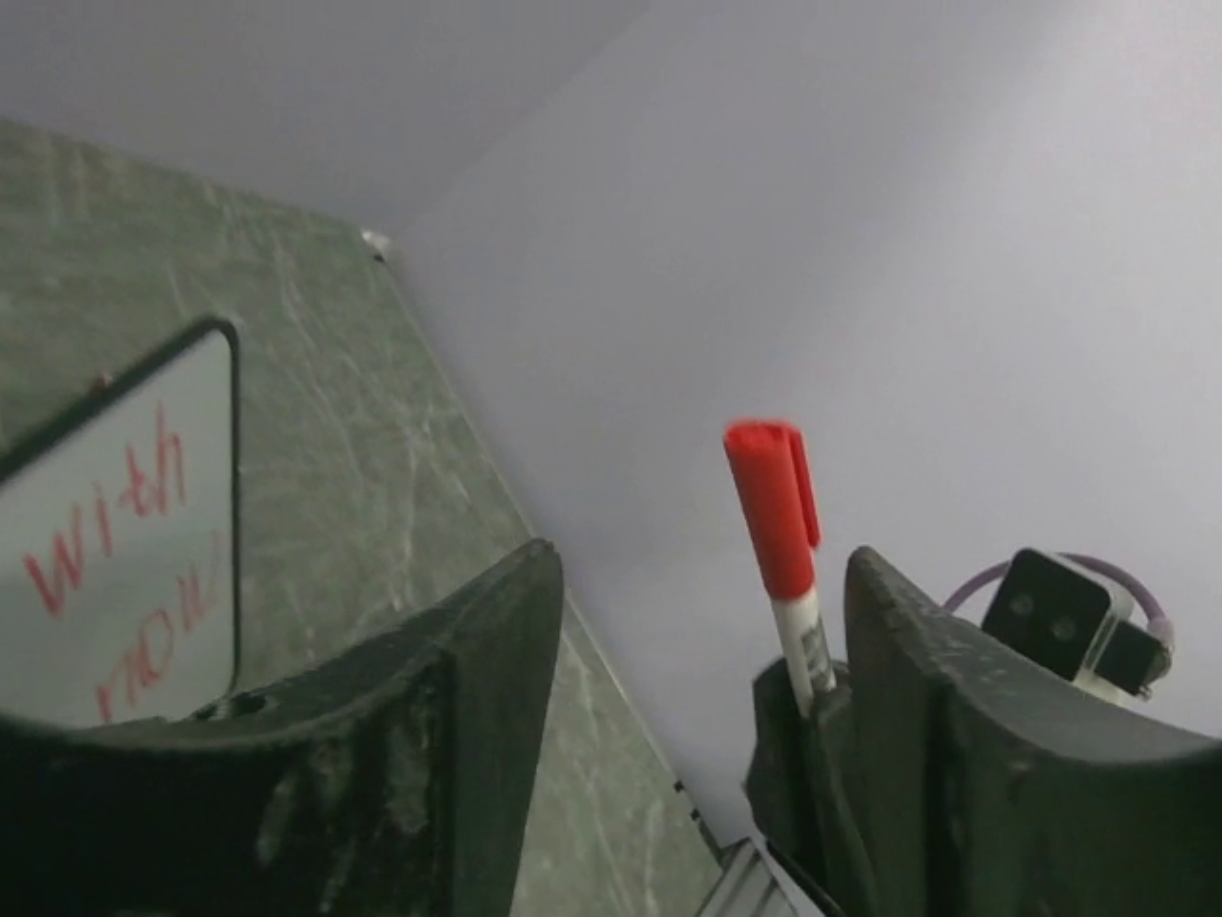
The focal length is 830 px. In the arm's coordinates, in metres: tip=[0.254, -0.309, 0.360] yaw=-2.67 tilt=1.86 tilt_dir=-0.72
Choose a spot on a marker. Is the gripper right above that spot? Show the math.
Marker: pixel (764, 444)
Spot straight below the gripper: below the picture
Gap right in the picture ≈ -0.010 m
Gap up in the picture ≈ 0.005 m
Picture right, in the arm's axes = (cos(yaw), sin(yaw)) = (cos(-2.67), sin(-2.67)) = (-0.891, -0.454)
Picture up, in the arm's axes = (-sin(yaw), cos(yaw)) = (0.454, -0.891)
Move = gap right × picture right + gap up × picture up = -0.010 × (-0.891, -0.454) + 0.005 × (0.454, -0.891) = (0.011, 0.000) m
Goal = tip + move = (0.254, -0.309) + (0.011, 0.000) = (0.265, -0.309) m
Distance to move = √(0.011² + 0.000²) = 0.011 m
Lined up (within 0.02 m)? 0.011 < 0.02, so yes
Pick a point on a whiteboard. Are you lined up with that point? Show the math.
Whiteboard: pixel (83, 535)
Spot straight below the gripper: below the picture
Gap right in the picture ≈ -0.086 m
Gap up in the picture ≈ 0.090 m
Picture right, in the arm's axes = (cos(yaw), sin(yaw)) = (cos(-2.67), sin(-2.67)) = (-0.891, -0.454)
Picture up, in the arm's axes = (-sin(yaw), cos(yaw)) = (0.454, -0.891)
Move = gap right × picture right + gap up × picture up = -0.086 × (-0.891, -0.454) + 0.090 × (0.454, -0.891) = (0.117, -0.041) m
Goal = tip + move = (0.254, -0.309) + (0.117, -0.041) = (0.371, -0.350) m
Distance to move = √(0.117² + (-0.041)²) = 0.124 m
Lined up (within 0.02 m)? 0.124 ≥ 0.02, so no
